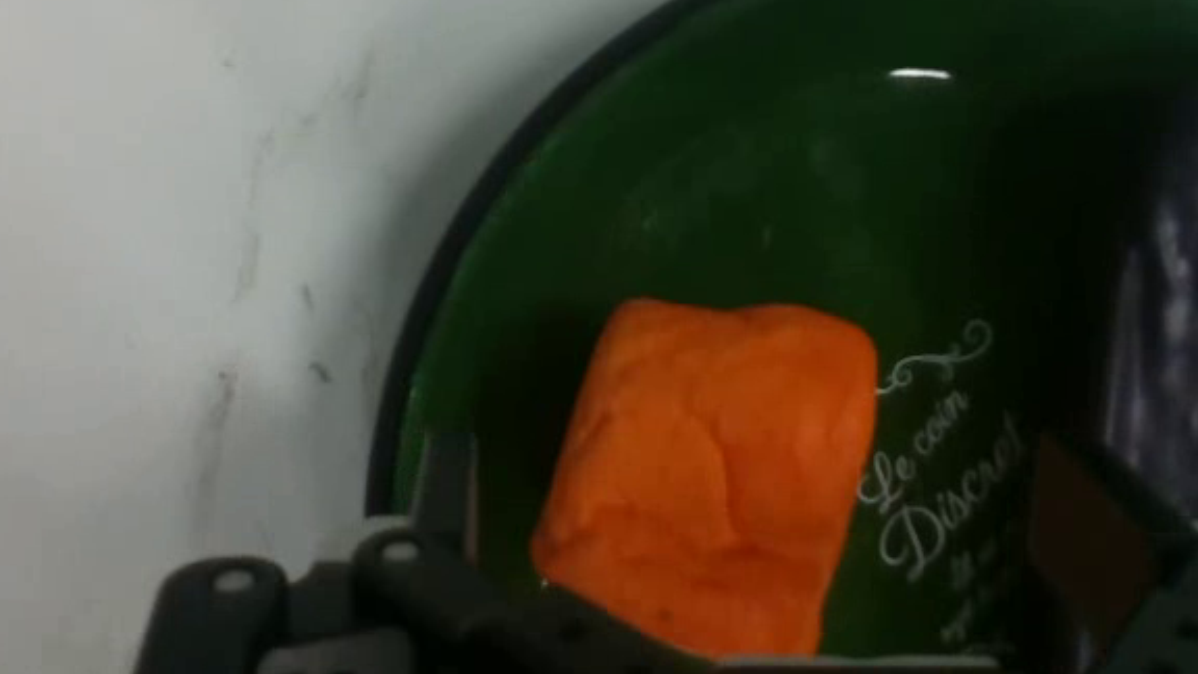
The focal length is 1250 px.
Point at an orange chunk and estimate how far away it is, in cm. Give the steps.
Pixel: (718, 464)
Opposite edges: (567, 432), (853, 507)
Size in the image = sqrt((853 - 567)**2 + (507 - 432)**2) = 296 px
Actual size ~ 4.8 cm
Distance from the camera = focal length * actual size / size in the image = 1250 * 4.8 / 296 = 20.3 cm
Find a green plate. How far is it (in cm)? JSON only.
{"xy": [500, 275], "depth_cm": 23.0}
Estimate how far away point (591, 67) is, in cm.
23.1
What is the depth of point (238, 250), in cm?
23.6
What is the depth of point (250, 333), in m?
0.235
